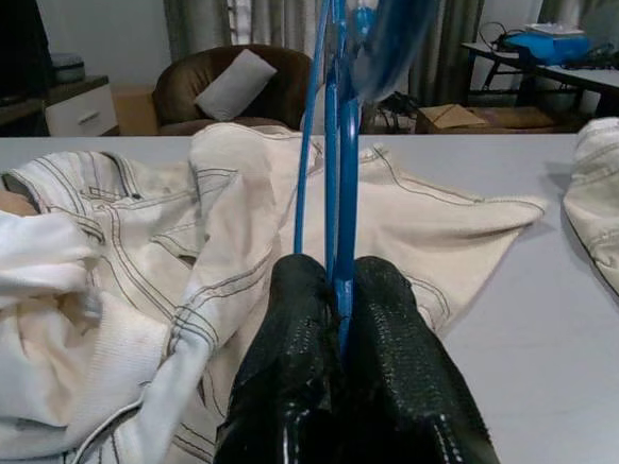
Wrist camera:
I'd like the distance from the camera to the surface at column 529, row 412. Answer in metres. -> 0.228 metres.
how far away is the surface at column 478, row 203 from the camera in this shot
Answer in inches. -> 17.5 inches.
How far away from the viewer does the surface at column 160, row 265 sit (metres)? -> 0.327 metres.
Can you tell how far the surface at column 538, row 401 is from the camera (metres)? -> 0.234 metres.
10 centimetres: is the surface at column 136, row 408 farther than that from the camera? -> Yes.
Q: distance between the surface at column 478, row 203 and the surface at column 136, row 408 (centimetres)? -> 37.7 centimetres.
